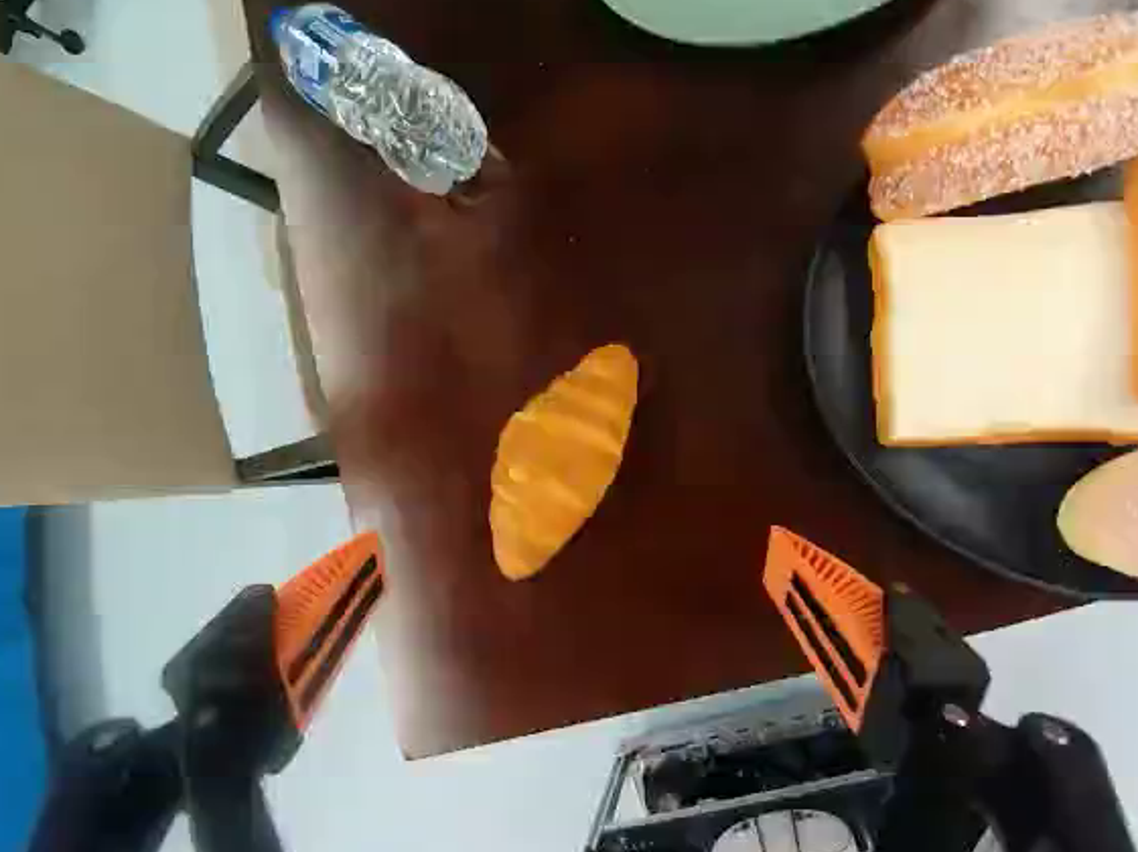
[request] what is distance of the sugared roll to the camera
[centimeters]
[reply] 18.4 cm
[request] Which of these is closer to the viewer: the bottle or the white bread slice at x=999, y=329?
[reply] the white bread slice
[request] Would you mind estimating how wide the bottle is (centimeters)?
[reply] 5.9 cm
